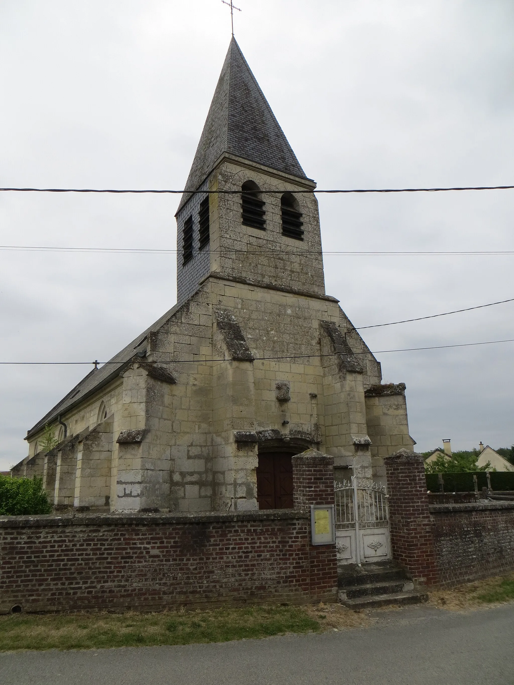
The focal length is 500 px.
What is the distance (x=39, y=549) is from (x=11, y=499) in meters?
7.71

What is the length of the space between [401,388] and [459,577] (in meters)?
5.68

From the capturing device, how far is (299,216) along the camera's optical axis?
15406mm

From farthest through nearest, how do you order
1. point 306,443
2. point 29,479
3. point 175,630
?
point 29,479
point 306,443
point 175,630

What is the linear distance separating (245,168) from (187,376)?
675 centimetres

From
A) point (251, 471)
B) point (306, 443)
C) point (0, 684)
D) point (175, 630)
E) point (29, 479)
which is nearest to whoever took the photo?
point (0, 684)

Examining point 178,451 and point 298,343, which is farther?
point 298,343

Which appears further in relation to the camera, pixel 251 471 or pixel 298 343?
pixel 298 343

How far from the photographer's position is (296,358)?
43.5 feet

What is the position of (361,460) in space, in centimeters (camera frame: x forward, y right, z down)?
(1198, 250, 284)

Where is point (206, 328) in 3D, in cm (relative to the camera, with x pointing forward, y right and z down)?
(1230, -125, -34)

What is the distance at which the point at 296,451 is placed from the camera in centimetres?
1260

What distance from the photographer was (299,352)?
44.0 feet

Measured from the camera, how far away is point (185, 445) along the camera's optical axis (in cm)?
1121

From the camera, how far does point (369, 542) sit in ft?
28.3

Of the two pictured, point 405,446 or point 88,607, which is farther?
point 405,446

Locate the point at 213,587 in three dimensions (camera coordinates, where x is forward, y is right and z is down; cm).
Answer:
(693, -60, 339)

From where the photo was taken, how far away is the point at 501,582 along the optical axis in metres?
9.24

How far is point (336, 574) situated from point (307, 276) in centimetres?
894

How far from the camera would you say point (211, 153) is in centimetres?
1598

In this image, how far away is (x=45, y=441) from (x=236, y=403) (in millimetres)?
16481

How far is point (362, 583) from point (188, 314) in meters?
7.02

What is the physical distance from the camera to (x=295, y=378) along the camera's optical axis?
42.8 feet
